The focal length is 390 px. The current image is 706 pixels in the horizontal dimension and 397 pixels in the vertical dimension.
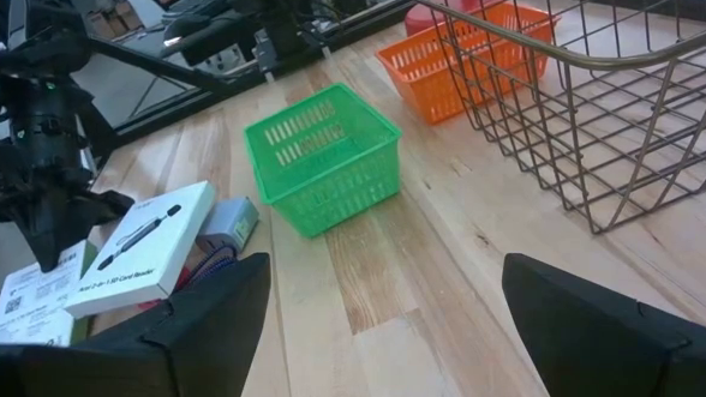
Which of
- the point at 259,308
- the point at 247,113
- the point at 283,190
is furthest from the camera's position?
the point at 247,113

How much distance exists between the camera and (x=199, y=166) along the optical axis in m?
0.51

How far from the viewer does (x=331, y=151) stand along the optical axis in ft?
1.36

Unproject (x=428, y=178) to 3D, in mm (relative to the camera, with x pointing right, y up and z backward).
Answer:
(63, 17, -328)

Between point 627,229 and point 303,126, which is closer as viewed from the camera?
point 627,229

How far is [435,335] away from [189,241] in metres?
0.20

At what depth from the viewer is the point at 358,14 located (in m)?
0.71

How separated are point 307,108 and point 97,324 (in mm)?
270

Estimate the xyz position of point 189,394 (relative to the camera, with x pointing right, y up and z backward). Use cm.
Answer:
(-2.8, -3.3, -6.5)

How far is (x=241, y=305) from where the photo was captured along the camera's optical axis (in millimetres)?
86

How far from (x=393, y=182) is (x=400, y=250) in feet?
0.20

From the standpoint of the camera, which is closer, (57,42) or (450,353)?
(450,353)

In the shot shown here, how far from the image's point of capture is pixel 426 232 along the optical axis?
11.09 inches

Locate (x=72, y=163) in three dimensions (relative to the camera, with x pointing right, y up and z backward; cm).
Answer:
(-28.5, 3.5, -39.0)

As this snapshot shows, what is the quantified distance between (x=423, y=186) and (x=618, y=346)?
0.26m

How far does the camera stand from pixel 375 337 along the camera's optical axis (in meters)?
0.23

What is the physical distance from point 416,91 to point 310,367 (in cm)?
25.3

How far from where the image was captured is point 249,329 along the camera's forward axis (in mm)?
91

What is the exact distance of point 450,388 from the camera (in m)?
0.19

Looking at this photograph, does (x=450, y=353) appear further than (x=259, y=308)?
Yes

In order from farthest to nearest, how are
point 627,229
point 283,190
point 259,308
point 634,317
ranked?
point 283,190
point 627,229
point 259,308
point 634,317

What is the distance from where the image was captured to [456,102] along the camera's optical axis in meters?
0.37

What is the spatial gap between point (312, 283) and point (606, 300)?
0.735 ft
